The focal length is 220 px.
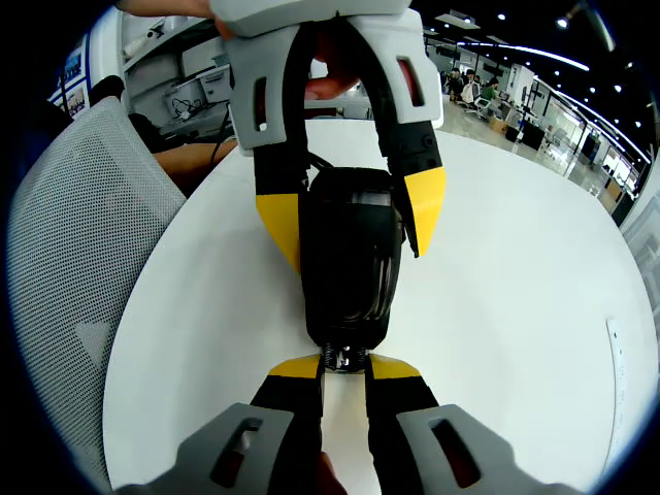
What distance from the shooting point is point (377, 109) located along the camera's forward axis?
0.082m

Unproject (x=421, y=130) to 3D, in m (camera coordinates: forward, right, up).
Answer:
(0.083, 0.037, 0.055)

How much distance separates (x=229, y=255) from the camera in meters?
0.175

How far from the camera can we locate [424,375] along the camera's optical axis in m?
0.116

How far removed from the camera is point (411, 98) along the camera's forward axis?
77 millimetres

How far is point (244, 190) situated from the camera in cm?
23.5

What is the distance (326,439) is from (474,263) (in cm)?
18.1

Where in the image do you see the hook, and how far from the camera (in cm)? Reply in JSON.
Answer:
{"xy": [345, 357], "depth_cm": 11.0}

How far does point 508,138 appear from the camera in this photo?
292.1 centimetres

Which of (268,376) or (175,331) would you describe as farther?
(175,331)

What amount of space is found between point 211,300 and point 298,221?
4.14 inches

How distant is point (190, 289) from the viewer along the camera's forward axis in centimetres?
15.3

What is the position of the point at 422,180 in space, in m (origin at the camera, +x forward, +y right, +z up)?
(0.093, 0.039, 0.034)

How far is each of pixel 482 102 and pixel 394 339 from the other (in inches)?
228.01

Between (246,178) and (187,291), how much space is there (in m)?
0.162

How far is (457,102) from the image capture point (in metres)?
3.944

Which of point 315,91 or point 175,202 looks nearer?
point 315,91
